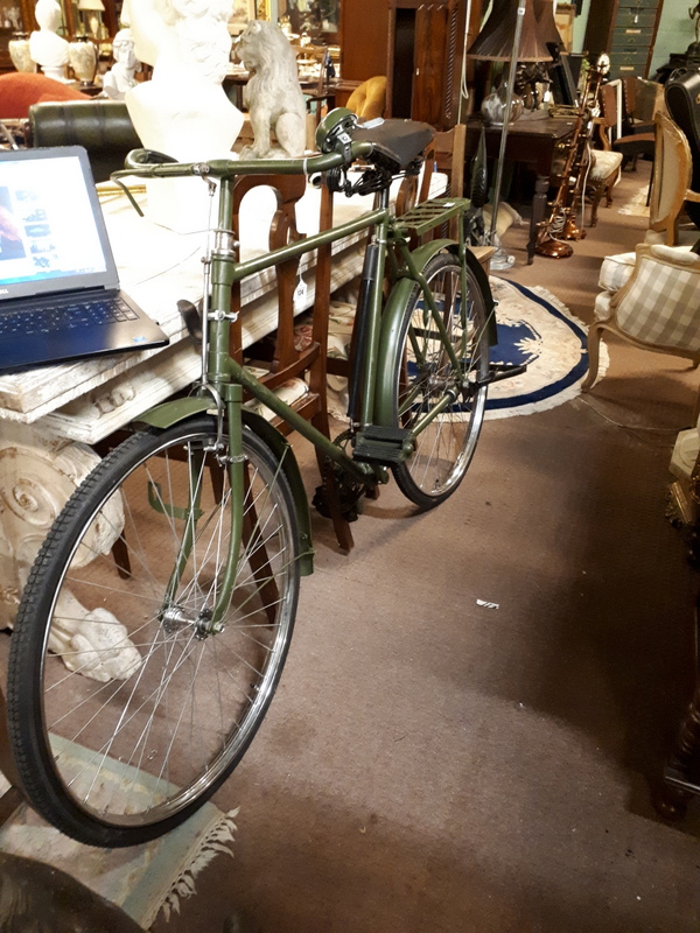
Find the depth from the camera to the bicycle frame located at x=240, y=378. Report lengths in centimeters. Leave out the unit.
165.0
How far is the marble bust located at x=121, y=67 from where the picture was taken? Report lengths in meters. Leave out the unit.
4.326
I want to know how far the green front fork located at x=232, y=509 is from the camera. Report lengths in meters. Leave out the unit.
1.647
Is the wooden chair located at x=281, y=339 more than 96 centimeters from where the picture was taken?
yes
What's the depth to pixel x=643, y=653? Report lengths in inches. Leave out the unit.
81.7
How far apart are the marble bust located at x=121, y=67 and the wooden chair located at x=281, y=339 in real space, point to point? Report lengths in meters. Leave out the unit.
2.909
